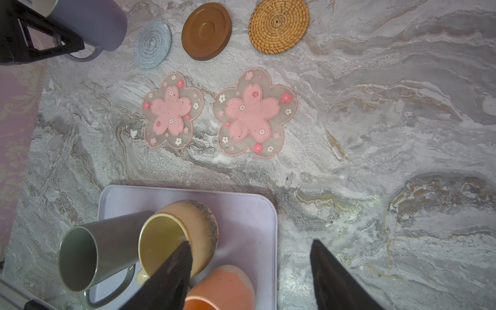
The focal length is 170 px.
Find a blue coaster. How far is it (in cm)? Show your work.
Position in the image: (152, 44)
Edge pixels: (142, 67), (163, 22)
Size in the image = sqrt((163 - 142)^2 + (67 - 22)^2) = 50 px
True size: about 10.7 cm
Distance from the camera = focal length * true size / size in the image = 170 * 10.7 / 50 = 36.4 cm
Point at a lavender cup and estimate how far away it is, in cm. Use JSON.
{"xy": [93, 24], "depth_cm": 26.5}
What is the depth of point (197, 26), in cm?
35.9
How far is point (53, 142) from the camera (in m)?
0.467
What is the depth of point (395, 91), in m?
0.250
